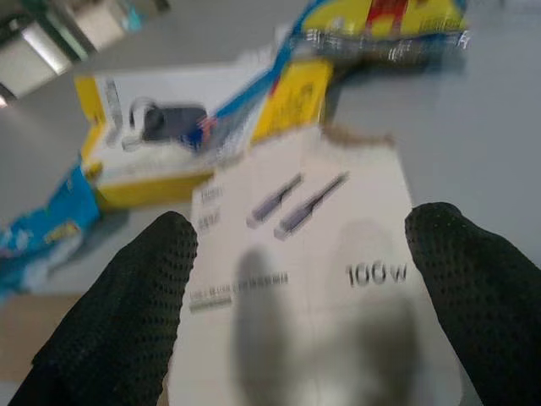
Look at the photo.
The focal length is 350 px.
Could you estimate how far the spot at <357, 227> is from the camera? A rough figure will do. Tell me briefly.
It's roughly 13 centimetres from the lens.
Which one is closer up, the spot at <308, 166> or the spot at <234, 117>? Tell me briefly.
the spot at <308, 166>
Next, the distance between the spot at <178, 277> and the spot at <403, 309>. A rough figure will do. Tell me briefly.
~7 centimetres
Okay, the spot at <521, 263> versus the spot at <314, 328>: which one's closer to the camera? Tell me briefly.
The nearer one is the spot at <521, 263>.
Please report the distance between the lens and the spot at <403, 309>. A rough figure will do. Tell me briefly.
Roughly 11 centimetres from the viewpoint.
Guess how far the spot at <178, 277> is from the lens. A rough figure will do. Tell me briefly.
Approximately 9 centimetres.
